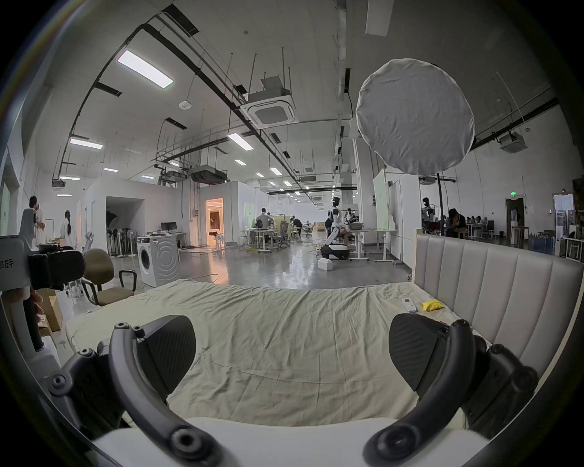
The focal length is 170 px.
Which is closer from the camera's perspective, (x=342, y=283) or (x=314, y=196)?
(x=342, y=283)

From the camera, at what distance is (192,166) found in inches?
274.82

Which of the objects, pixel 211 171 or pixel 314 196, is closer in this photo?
pixel 211 171

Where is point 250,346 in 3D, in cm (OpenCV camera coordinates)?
(-15.8, 42.9, 55.6)

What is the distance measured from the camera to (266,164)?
810.5cm

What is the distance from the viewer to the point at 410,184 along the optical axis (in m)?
2.460

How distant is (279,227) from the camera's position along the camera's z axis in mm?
6835

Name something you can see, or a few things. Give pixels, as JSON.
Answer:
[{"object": "grey padded headboard", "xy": [493, 283]}]

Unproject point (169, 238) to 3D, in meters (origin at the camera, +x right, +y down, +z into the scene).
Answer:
(-2.078, 0.078, 2.449)

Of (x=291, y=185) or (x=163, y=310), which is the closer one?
(x=163, y=310)

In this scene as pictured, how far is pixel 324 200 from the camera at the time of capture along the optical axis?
786.4 cm

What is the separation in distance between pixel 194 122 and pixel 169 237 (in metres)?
5.485

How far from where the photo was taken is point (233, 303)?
0.936 meters

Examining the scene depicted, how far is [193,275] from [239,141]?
3786 millimetres

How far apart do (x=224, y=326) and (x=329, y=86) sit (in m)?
6.205

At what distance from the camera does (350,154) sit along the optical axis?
6.905 meters

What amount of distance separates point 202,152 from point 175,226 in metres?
3.679

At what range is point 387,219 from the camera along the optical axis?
3519 millimetres
